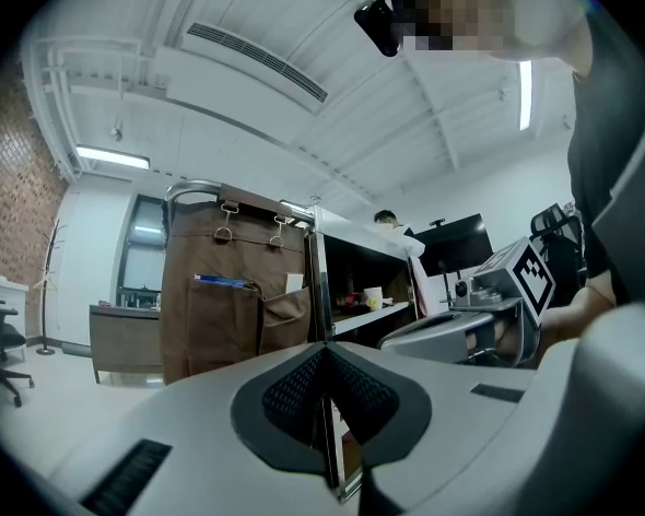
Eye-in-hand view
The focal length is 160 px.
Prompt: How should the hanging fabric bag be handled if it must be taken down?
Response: It should be supported from below while its metal clips are unfastened, so that the items in its pockets do not fall out.

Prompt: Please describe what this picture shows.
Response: The picture shows a wide-angle view of an indoor workspace with a brown fabric bag hanging from a metal-framed cart, a shelf holding small items, and a person in dark clothing on the right beside a device bearing a black-and-white marker.

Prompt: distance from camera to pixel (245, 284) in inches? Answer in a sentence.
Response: As far as I can tell, pixel (245, 284) is 10.2 inches from the camera.

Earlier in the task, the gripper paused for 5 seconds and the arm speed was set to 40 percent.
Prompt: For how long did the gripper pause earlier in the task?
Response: The gripper paused for 5 seconds.

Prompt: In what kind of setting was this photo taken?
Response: The photo was taken indoors, in a bright room with a white ceiling and a brick wall on one side.

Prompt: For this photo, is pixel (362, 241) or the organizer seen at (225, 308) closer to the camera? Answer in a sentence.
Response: Out of pixel (362, 241) and the organizer seen at (225, 308), closest to the camera is the organizer seen at (225, 308).

